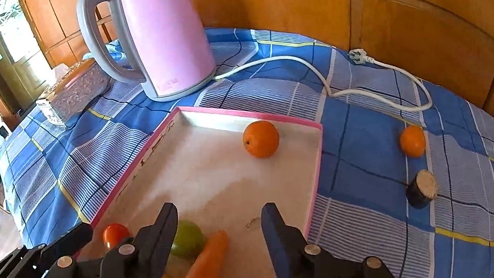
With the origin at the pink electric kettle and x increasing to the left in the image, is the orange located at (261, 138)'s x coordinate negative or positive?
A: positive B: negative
B
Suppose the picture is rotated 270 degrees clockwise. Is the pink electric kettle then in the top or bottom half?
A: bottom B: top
A
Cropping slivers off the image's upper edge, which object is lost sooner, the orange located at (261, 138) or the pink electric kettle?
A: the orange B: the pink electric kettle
B
